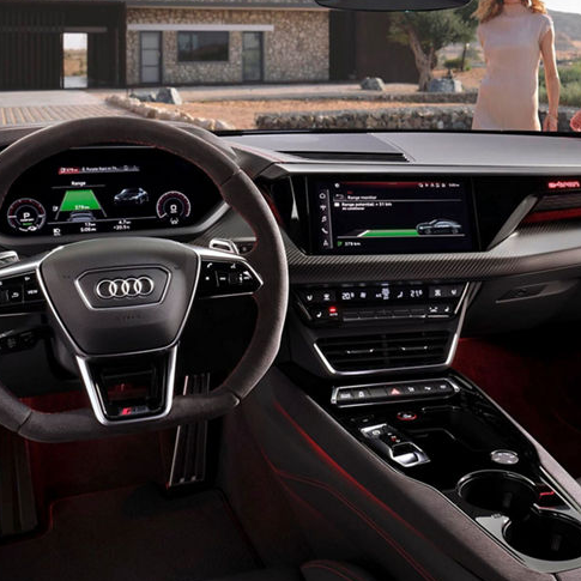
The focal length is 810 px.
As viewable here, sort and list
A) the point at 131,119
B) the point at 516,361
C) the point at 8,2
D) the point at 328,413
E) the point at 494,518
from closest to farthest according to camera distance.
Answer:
1. the point at 131,119
2. the point at 494,518
3. the point at 328,413
4. the point at 516,361
5. the point at 8,2

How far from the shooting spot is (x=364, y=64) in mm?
3829

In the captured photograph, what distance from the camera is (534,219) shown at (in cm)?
230

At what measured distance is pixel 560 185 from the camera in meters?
2.29

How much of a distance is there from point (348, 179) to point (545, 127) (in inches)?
47.3

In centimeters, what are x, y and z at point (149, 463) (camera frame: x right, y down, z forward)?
(-45, 55, 263)

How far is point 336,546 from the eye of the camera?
190cm

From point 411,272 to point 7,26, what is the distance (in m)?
2.36

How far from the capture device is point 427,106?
129 inches

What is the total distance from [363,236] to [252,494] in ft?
2.70

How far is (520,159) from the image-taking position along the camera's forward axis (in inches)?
93.7

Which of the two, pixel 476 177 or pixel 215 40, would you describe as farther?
pixel 215 40

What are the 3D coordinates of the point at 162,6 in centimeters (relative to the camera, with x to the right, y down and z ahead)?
(-88, -195, 541)

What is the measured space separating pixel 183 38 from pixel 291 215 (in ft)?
9.94

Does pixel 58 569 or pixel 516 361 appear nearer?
pixel 58 569

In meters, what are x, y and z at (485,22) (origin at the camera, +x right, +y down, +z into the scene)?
(0.71, -0.97, 2.92)

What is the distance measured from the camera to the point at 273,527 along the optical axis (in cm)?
226

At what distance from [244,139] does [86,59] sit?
3.36 ft

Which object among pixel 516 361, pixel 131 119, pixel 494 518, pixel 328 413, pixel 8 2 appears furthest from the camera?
pixel 8 2

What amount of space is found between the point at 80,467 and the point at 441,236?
1346mm

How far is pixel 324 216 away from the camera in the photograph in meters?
2.09

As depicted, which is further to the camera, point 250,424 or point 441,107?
point 441,107

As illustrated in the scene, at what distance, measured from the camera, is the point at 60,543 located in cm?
234
